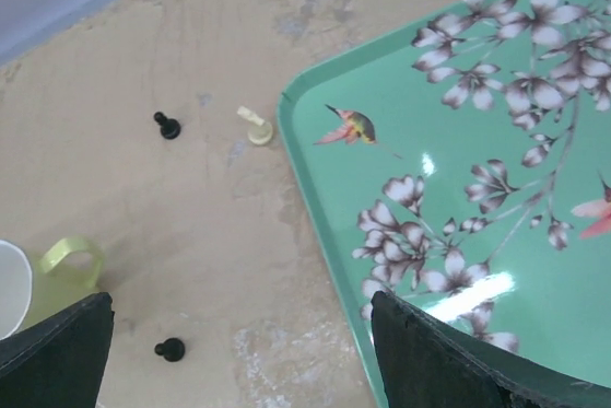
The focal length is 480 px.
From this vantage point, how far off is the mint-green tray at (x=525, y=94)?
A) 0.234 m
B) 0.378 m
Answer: B
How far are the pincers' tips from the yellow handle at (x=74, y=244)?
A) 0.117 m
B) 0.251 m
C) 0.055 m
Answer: B
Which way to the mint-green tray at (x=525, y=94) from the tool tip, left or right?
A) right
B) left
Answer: A
